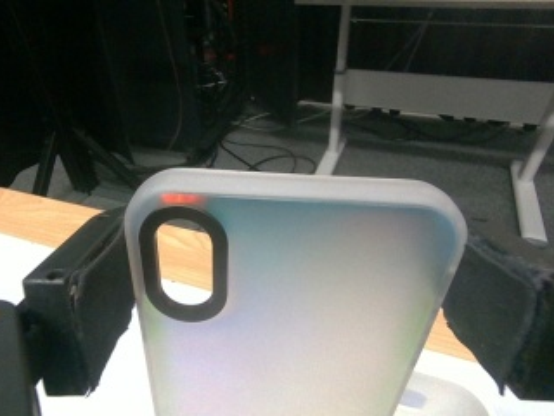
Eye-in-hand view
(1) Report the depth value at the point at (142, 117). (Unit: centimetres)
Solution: 151.6 centimetres
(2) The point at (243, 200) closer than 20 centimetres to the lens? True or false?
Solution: true
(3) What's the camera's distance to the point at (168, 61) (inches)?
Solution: 53.5 inches
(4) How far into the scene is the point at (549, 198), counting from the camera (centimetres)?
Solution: 150.8 centimetres
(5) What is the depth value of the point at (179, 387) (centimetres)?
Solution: 9.2 centimetres
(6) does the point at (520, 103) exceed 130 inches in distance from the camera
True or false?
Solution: false
